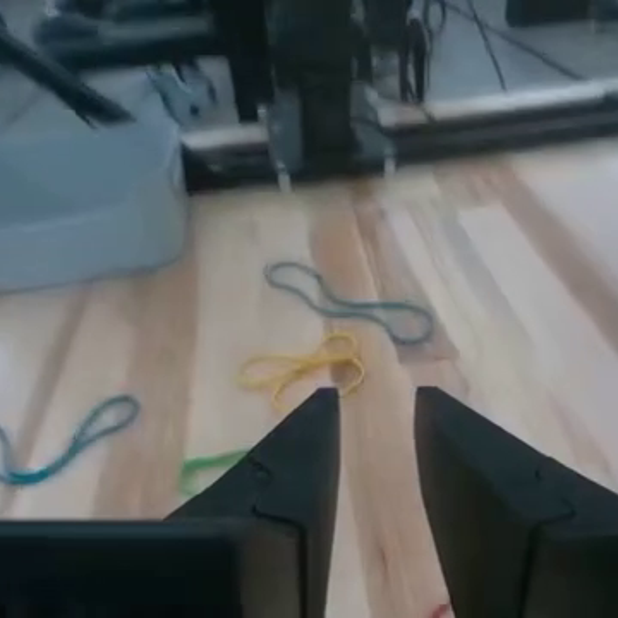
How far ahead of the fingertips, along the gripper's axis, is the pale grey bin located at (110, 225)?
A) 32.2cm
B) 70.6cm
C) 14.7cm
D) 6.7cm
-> A
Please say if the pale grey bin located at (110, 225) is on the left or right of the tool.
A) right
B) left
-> B
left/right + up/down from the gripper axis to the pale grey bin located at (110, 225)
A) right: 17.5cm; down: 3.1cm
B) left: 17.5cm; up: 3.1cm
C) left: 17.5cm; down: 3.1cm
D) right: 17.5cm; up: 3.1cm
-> C
